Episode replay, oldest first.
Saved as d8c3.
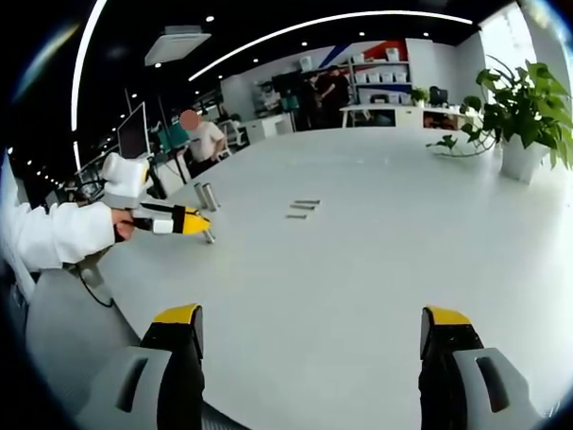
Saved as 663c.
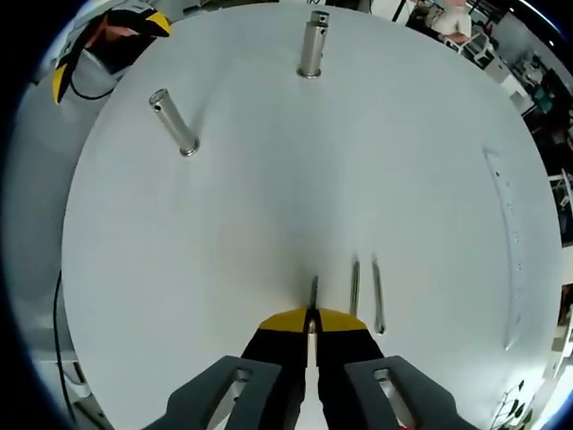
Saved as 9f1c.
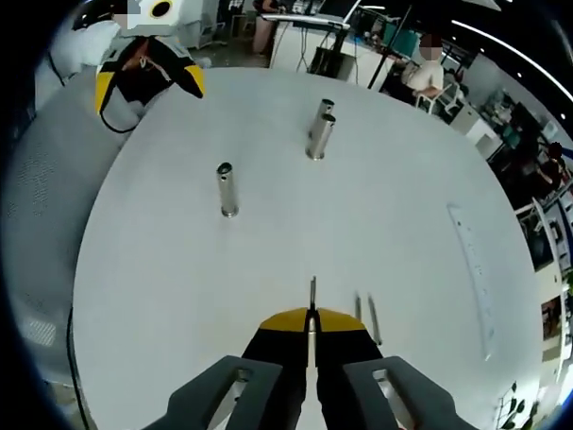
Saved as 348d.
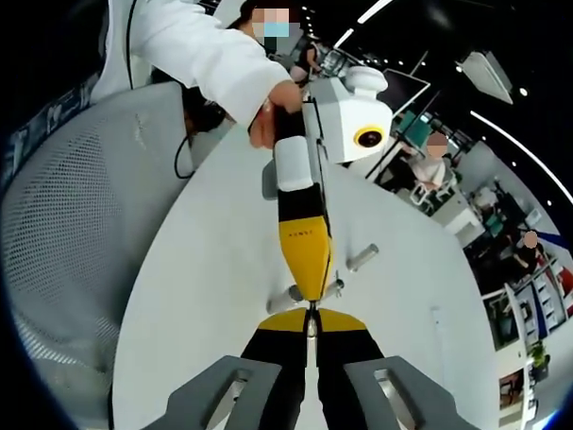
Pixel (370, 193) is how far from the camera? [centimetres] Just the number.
57.1

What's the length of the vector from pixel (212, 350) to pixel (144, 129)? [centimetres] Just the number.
29.0

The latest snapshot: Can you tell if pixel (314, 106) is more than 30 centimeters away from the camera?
no

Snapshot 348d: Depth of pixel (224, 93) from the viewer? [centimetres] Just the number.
17.2

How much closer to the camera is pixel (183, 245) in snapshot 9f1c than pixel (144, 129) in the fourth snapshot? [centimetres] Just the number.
2.9

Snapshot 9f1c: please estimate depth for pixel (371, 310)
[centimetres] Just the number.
17.4

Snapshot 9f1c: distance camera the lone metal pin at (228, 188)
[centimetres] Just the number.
16.9

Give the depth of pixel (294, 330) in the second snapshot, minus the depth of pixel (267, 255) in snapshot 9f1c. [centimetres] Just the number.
-10.6

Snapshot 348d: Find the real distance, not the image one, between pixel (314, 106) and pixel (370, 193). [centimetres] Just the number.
49.5

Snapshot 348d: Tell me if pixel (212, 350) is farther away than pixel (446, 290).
no

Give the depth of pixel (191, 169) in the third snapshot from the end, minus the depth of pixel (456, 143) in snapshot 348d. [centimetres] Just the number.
-332.0

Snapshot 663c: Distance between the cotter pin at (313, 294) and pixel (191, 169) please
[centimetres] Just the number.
12.9

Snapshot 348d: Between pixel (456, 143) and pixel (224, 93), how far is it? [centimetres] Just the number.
571.1

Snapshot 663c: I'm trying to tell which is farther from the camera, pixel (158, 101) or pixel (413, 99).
pixel (413, 99)

